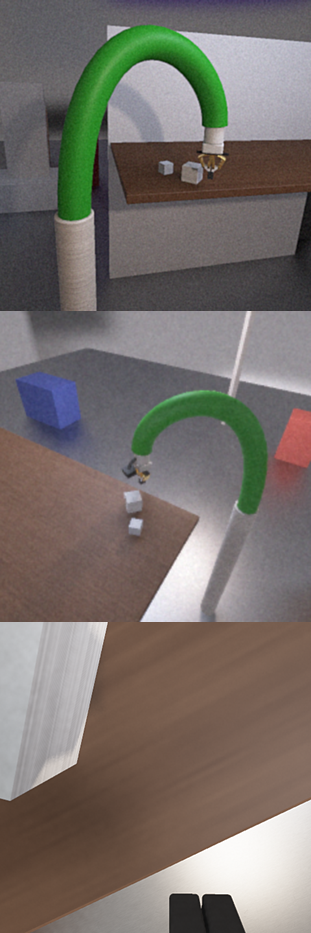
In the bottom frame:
At what distance from the camera does the point at 160,806 appear?
a) 0.126 m
b) 0.188 m
c) 0.279 m
d) 0.416 m
-> a
Which is nearer to the camera, would you say: the point at 231,767 or the cube at 18,701?
a) the point at 231,767
b) the cube at 18,701
-> b
Who is nearer to the camera, the point at 186,865 or the point at 152,757?
a) the point at 186,865
b) the point at 152,757
-> b
The point at 181,763 is how far from the camera?
a) 0.285 m
b) 0.187 m
c) 0.081 m
d) 0.123 m
-> d
